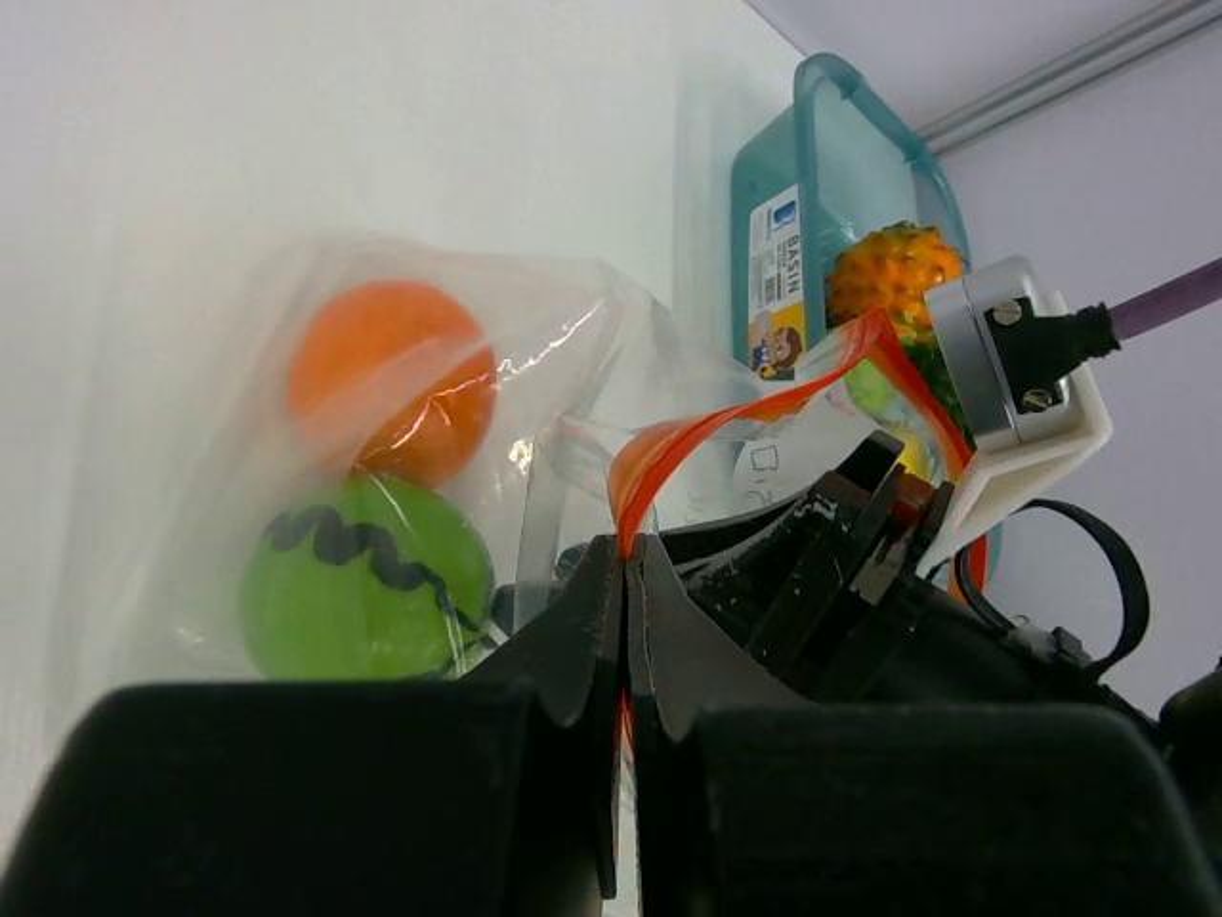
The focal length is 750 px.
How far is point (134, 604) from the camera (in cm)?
24.4
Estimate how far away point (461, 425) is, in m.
0.342
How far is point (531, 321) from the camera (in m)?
0.388
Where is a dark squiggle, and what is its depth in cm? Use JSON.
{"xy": [340, 543], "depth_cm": 27.2}
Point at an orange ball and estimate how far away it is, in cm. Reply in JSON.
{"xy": [363, 335], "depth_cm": 31.1}
